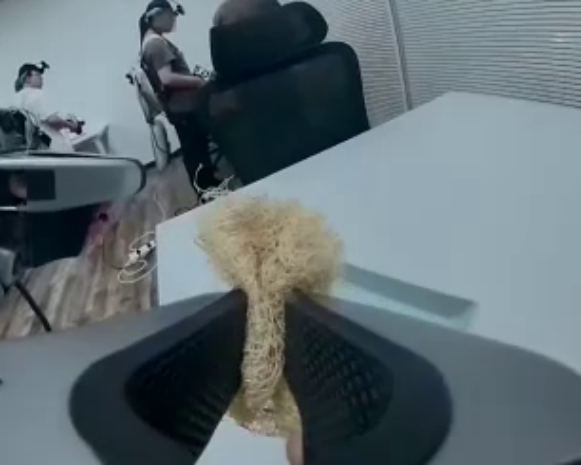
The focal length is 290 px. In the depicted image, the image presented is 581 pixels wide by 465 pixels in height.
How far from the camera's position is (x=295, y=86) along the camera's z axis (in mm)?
698

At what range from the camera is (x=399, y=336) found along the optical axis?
7.6cm

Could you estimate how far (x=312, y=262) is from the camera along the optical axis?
116mm

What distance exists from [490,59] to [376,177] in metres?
1.005

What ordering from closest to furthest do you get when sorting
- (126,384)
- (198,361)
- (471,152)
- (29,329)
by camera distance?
(126,384)
(198,361)
(471,152)
(29,329)

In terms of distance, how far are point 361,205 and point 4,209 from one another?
18.14 inches

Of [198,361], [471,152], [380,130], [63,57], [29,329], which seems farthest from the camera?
[63,57]

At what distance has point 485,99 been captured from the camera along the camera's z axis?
671 millimetres

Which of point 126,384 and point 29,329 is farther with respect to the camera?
point 29,329

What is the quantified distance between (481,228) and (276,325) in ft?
1.188

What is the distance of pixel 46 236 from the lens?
142mm

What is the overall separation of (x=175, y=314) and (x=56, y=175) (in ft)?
0.370

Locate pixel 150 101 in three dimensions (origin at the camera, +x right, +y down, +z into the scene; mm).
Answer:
(-919, -821, 1616)

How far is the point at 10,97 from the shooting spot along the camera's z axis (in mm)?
2076

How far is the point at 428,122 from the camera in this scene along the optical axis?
2.182 feet

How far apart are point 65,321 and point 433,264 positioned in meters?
1.807

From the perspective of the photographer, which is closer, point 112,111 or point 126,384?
point 126,384

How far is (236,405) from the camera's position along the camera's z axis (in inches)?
4.42

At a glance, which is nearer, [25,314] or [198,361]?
[198,361]

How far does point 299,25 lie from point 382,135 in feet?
1.213

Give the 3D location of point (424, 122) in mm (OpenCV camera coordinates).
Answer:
(351, -268, 673)

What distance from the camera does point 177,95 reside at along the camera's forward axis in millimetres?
1572

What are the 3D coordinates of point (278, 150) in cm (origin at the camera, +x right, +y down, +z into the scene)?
(-3.2, -21.7, 75.0)
